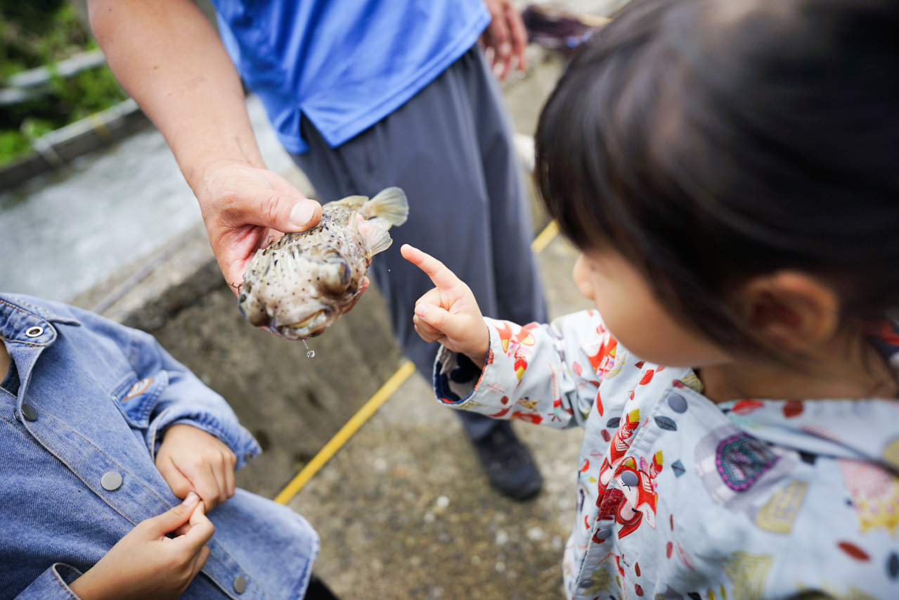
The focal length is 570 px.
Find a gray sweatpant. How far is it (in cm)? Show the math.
Location: (444, 200)
Edges: (417, 96), (495, 422)
Size in the image = √((495 - 417)² + (422 - 96)²) = 335 px
Actual size ≈ 59.8 cm
Distance = focal length · actual size / size in the image = 570 · 59.8 / 335 = 101.7 cm
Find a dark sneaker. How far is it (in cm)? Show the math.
Location: (509, 463)
Edges: (490, 432), (531, 496)
Size in the image = √((531 - 490)² + (496 - 432)²) = 76 px
Actual size ≈ 17.6 cm
Distance = focal length · actual size / size in the image = 570 · 17.6 / 76 = 132.0 cm
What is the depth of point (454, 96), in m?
0.968
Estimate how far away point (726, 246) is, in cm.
49.9
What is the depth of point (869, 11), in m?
0.450
